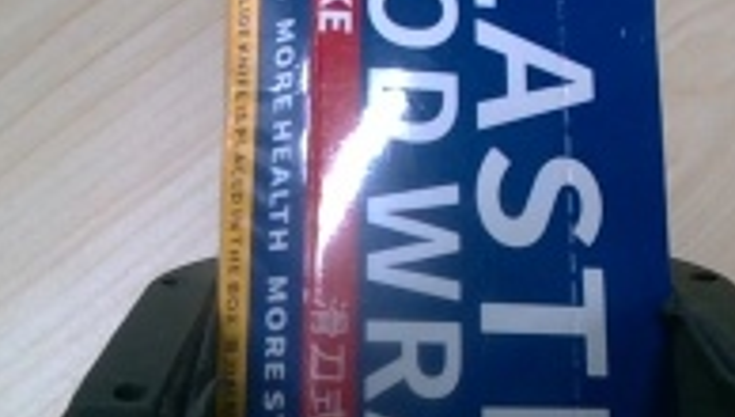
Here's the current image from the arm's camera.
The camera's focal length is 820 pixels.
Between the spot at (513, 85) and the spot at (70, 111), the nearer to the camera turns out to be the spot at (513, 85).
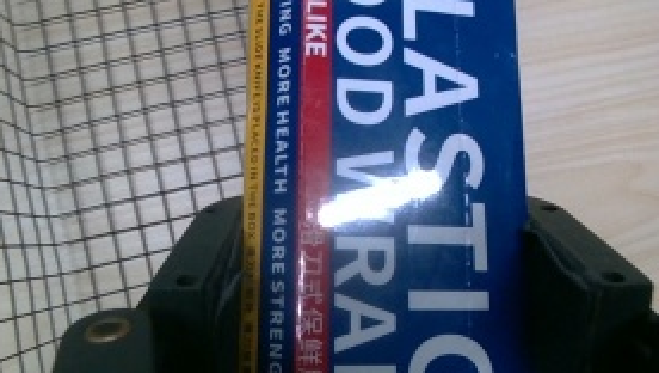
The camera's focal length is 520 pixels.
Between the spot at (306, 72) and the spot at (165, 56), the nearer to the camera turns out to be the spot at (306, 72).
